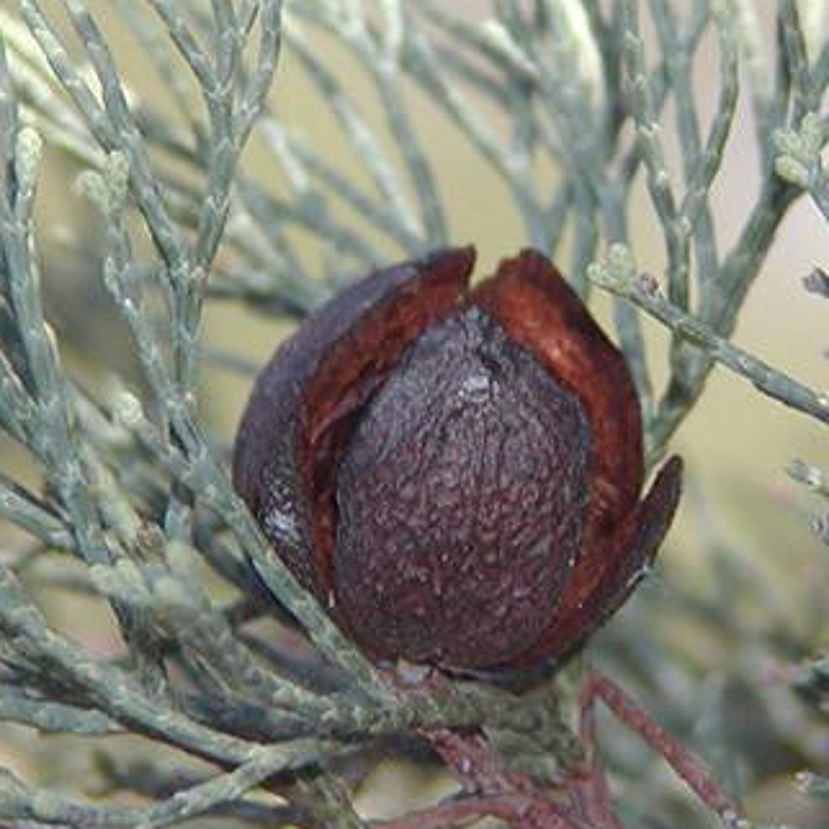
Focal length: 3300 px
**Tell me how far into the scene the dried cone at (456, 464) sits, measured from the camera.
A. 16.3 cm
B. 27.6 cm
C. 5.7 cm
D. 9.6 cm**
A

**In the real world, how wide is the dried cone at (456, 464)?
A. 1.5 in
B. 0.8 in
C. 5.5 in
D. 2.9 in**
B

